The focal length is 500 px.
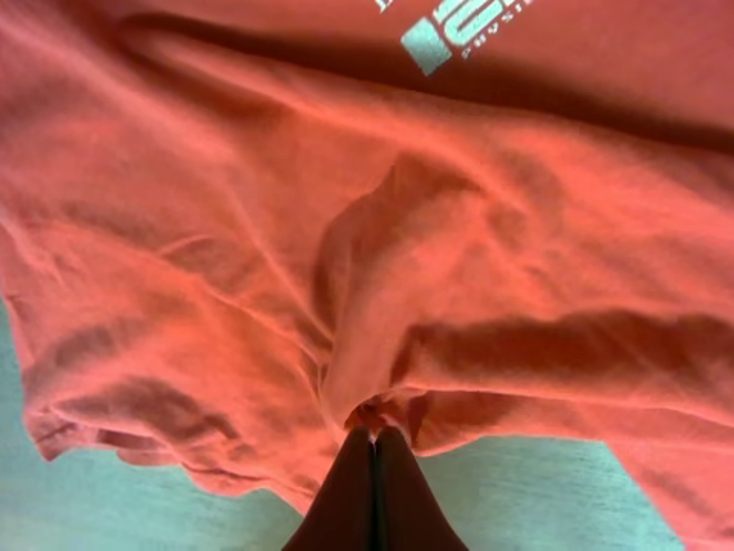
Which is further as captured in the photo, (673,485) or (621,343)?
(673,485)

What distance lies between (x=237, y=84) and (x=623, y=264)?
154 mm

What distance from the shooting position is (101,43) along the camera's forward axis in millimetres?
178

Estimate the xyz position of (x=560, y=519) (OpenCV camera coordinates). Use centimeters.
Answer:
(9.7, 12.2, 24.4)

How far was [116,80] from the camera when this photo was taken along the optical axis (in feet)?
0.602

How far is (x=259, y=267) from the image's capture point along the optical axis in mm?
209

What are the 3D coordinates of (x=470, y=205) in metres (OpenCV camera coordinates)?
(0.037, -0.025, 0.180)

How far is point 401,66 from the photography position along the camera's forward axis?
6.49 inches

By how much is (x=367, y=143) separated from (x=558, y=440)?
157mm

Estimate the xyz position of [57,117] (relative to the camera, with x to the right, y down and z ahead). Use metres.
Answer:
(-0.120, -0.062, 0.195)

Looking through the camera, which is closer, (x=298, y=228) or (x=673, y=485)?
(x=298, y=228)

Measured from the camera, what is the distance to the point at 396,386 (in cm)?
20.9

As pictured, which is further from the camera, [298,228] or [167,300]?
[167,300]

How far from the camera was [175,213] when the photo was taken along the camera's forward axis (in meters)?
0.205

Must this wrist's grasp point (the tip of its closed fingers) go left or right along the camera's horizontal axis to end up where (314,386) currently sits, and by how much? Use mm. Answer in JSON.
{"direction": "left", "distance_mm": 26}

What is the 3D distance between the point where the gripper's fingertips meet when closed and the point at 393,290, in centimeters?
10.5

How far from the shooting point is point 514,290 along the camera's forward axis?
0.192 m

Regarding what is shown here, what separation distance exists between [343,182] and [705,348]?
0.154 metres

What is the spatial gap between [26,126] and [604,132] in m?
0.217

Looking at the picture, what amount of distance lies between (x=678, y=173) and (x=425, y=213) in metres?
0.086

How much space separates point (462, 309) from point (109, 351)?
17.2cm

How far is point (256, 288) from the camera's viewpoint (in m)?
0.213

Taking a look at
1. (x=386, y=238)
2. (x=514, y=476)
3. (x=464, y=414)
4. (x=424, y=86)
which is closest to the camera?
(x=424, y=86)

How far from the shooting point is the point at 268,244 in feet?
0.664

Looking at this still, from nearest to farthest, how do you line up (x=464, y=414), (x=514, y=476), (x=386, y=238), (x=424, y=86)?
(x=424, y=86) → (x=386, y=238) → (x=464, y=414) → (x=514, y=476)

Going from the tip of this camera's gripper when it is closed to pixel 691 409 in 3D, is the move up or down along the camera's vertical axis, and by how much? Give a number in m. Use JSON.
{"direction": "down", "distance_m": 0.020}

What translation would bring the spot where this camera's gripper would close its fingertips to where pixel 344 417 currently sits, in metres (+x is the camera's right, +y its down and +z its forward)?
(-0.011, 0.027, 0.118)
